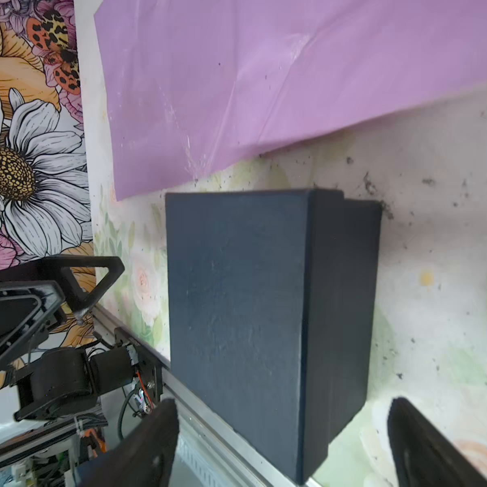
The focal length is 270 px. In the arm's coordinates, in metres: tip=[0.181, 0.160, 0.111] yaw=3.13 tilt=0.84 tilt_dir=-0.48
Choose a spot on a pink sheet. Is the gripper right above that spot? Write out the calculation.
Pink sheet: pixel (232, 78)
Spot straight below the gripper: (397, 329)
Offset right in the image ≈ -0.155 m
Offset up in the image ≈ 0.182 m
Image right, in the arm's axes = (cos(yaw), sin(yaw)) = (cos(3.13), sin(3.13)) = (-1.000, 0.012)
Image up, in the arm's axes = (-sin(yaw), cos(yaw)) = (-0.012, -1.000)
Move = offset right · image right + offset up · image up = -0.155 · (-1.000, 0.012) + 0.182 · (-0.012, -1.000) = (0.153, -0.184) m
Target = tip + move = (0.181, 0.160) + (0.153, -0.184) = (0.334, -0.024) m
Distance to move = √(0.153² + (-0.184)²) = 0.239 m
Lined up (within 0.02 m)? 0.239 ≥ 0.02, so no
